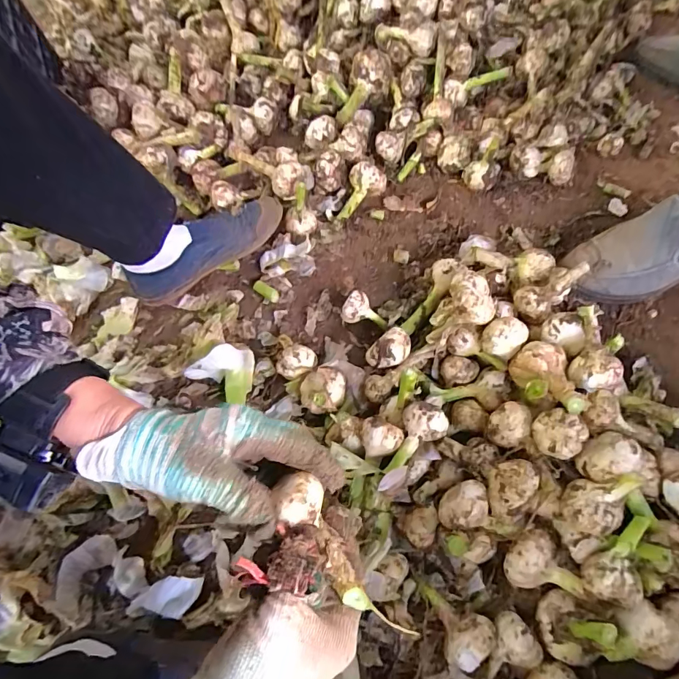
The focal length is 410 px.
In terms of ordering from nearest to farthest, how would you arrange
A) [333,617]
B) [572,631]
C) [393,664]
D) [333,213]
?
[333,617] < [572,631] < [393,664] < [333,213]

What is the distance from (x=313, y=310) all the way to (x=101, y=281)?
347 millimetres

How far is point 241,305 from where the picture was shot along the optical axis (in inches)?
23.83

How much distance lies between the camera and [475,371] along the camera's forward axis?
0.488m

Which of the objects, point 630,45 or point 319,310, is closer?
point 319,310

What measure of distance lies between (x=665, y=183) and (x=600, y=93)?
200 millimetres

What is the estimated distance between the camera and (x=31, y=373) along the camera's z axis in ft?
0.871

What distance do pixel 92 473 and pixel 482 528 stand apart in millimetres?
342

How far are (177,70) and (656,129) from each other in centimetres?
87.6

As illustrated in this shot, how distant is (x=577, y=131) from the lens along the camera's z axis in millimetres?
701

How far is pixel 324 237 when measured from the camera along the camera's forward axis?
669 mm

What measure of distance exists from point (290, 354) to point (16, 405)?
27.6 cm

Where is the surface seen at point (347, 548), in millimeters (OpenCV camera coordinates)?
(6, 143, 268)

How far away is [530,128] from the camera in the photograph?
69.7cm

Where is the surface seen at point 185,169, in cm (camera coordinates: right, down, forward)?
(-24.7, -27.2, 70.8)

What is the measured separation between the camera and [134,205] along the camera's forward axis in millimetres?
474

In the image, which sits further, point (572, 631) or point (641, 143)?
point (641, 143)

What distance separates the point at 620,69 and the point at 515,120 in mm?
257

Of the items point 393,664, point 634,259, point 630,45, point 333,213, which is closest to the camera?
point 393,664

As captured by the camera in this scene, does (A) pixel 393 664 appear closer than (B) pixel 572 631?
No

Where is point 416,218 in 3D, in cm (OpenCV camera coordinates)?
(12.9, -19.2, 66.8)

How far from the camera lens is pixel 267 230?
0.629 metres

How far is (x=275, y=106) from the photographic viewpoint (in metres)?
0.775
